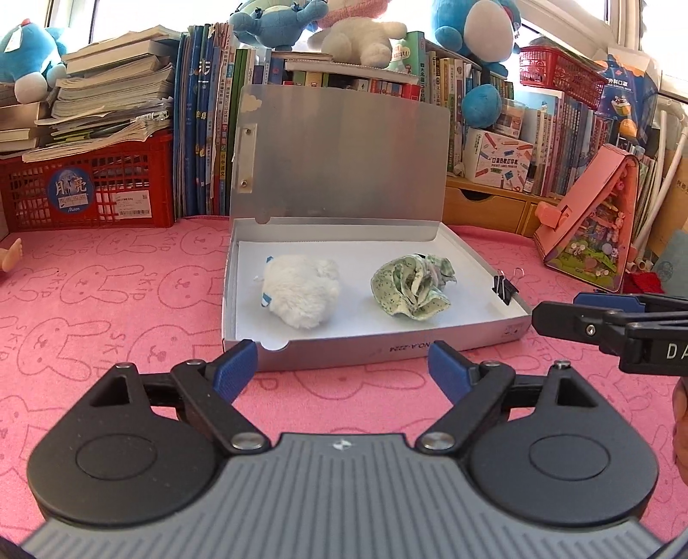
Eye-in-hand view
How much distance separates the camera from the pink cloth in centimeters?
27cm
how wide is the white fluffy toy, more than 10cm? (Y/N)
N
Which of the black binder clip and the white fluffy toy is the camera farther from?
The black binder clip
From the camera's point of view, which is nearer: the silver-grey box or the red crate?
The silver-grey box
